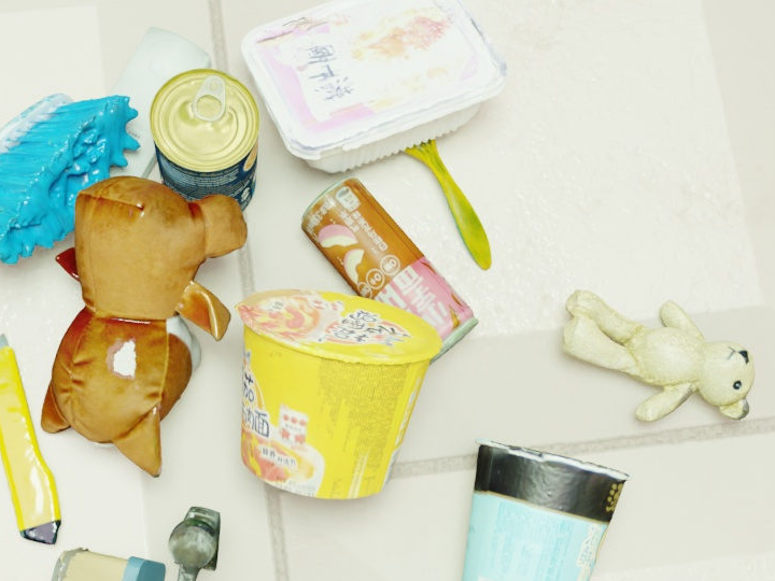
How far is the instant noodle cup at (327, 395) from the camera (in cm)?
67.8
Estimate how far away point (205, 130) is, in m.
0.684
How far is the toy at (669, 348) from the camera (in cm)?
73.8
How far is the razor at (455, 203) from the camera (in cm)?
77.3
